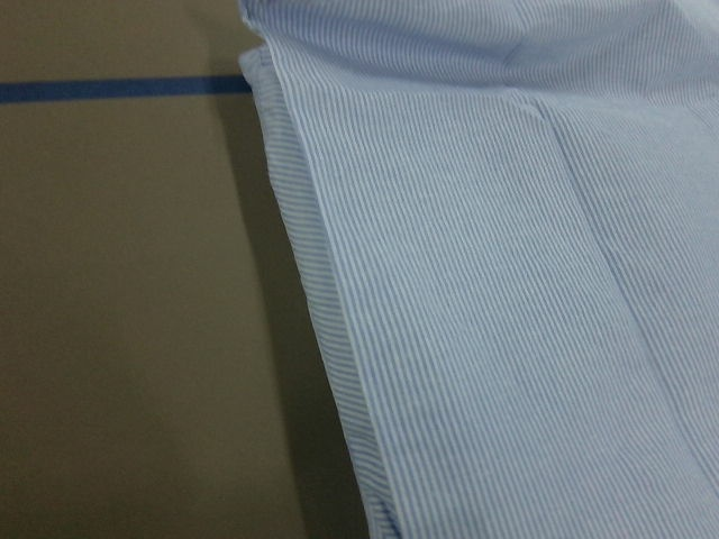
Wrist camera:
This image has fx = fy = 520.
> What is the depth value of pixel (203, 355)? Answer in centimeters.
19.3 cm.
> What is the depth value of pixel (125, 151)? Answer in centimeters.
21.3 cm.
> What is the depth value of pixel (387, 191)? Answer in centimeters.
21.1 cm.
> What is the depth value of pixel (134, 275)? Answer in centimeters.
19.7 cm.
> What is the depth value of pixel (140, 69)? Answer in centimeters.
22.8 cm.
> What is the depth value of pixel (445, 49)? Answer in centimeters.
23.9 cm.
